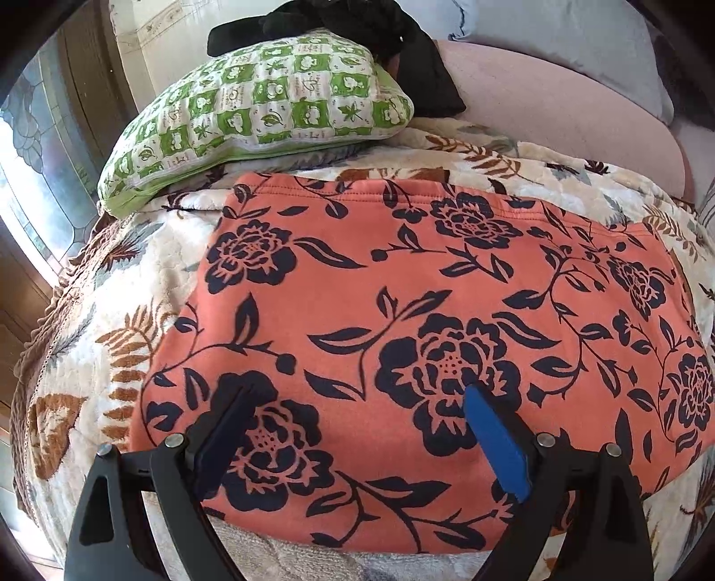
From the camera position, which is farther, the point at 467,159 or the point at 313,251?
the point at 467,159

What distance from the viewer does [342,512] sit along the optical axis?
0.299ft

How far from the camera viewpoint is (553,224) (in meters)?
0.200

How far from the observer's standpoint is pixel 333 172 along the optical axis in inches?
11.26

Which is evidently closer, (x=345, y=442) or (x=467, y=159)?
(x=345, y=442)

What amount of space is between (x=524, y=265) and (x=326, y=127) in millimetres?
267

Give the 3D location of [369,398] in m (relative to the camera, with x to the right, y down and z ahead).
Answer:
(0.006, 0.043, 0.124)

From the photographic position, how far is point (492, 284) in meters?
0.155

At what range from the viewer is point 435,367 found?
131mm

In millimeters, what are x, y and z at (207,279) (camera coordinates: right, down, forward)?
(-100, -19, 164)

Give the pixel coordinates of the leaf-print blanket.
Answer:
[112, 358]

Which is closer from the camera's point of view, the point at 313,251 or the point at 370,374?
the point at 370,374

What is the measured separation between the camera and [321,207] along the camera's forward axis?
0.212 metres

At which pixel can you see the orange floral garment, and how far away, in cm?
(425, 322), 14.4 cm

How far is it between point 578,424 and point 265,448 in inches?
6.35

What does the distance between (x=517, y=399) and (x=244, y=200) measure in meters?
0.244

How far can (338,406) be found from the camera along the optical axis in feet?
0.403

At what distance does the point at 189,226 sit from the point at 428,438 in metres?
0.323

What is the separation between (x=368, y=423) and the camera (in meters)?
0.117
